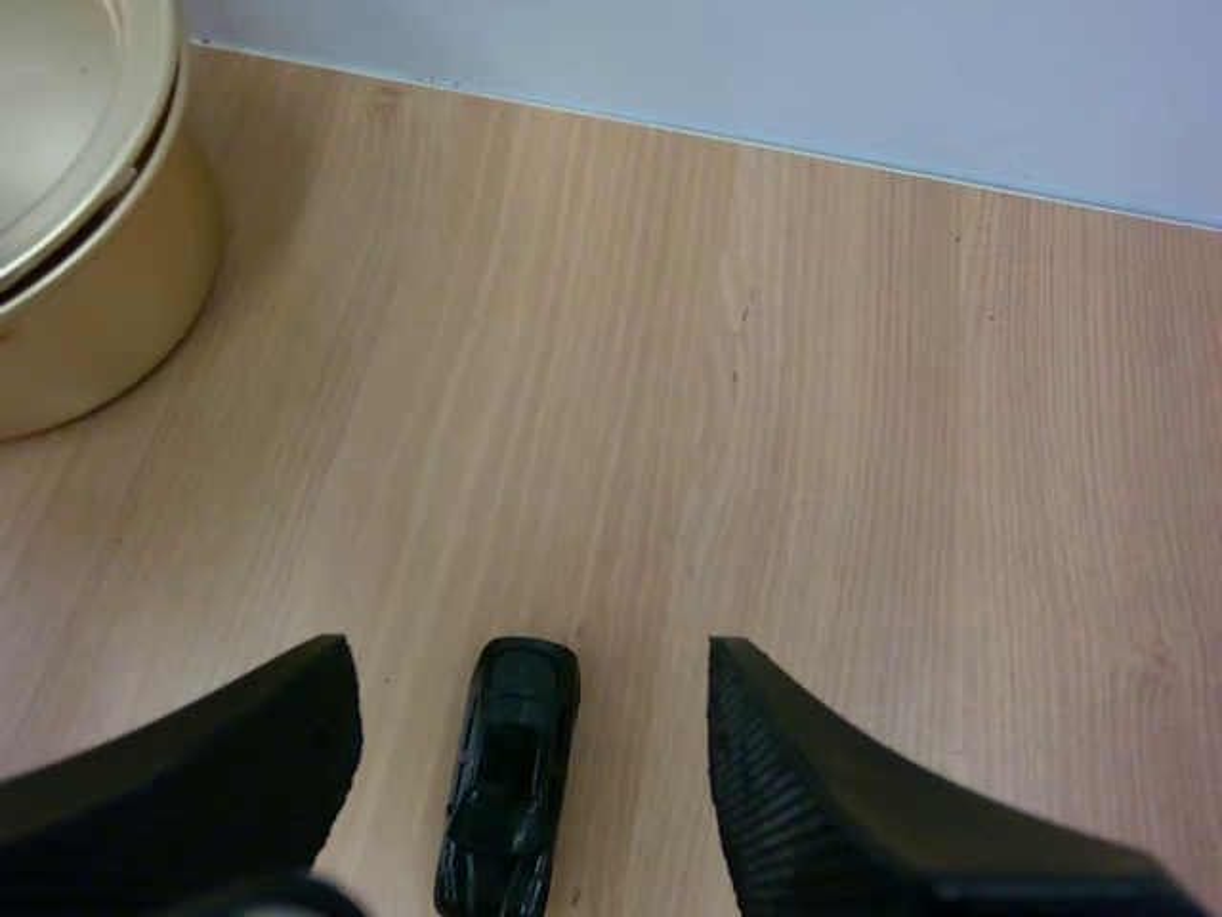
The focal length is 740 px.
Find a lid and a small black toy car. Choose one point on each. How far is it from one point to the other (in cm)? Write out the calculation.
Lid: pixel (86, 65), depth ≈ 18.1 cm
Small black toy car: pixel (510, 772), depth ≈ 17.7 cm
Gap across the image ≈ 20.2 cm
Depth gap = 18.1 − 17.7 = 0.4 cm
Distance = √(gap across the image² + depth gap²) = √(20.2² + 0.4²) = 20.2 cm
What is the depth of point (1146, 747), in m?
0.205
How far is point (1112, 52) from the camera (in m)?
0.216
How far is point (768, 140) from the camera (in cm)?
27.1
